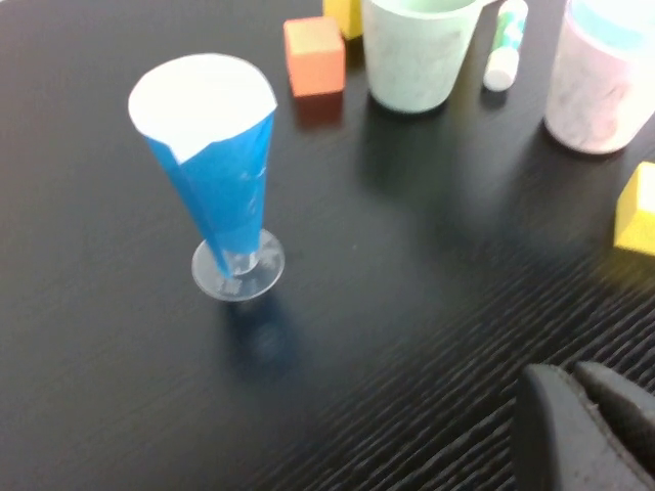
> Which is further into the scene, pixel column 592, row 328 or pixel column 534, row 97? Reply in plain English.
Looks like pixel column 534, row 97.
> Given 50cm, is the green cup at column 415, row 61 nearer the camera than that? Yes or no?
yes
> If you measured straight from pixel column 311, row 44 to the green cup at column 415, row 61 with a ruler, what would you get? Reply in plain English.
That's roughly 7.6cm.
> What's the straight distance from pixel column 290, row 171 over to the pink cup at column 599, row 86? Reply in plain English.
Roughly 18.8cm in a straight line.
